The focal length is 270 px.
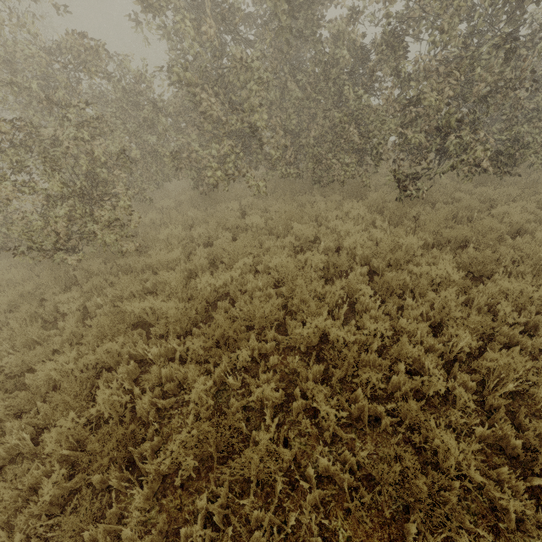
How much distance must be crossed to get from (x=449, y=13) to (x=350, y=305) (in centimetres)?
681

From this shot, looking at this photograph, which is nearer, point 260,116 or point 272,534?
point 272,534

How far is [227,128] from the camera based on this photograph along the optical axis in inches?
261

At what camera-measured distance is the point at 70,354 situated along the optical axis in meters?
4.48

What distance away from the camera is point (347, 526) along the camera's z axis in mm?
2852

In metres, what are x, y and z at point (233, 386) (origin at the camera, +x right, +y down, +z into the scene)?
(-0.59, 1.81, 4.24)

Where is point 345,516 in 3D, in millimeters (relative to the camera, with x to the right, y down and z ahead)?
(817, 2703, 2988)

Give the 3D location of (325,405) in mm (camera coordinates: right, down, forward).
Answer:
(770, 1891, 3818)

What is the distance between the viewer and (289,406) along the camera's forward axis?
3975mm

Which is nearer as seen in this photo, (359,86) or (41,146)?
(41,146)

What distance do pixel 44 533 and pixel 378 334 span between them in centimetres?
473

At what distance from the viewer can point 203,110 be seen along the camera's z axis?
268 inches

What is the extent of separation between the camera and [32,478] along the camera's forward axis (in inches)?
128

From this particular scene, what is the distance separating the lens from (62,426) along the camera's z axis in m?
3.66

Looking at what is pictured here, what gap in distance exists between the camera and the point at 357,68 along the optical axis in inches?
286

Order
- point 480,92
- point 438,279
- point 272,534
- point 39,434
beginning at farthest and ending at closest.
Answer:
point 480,92, point 438,279, point 39,434, point 272,534

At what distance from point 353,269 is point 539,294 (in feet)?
10.2

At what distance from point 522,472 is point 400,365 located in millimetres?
1630

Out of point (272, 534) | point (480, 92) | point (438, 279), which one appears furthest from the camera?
point (480, 92)

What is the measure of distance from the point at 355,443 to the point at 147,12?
367 inches

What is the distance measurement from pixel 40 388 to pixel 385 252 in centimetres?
694

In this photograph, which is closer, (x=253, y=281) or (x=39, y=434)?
(x=39, y=434)

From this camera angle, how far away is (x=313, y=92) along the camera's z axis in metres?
7.73
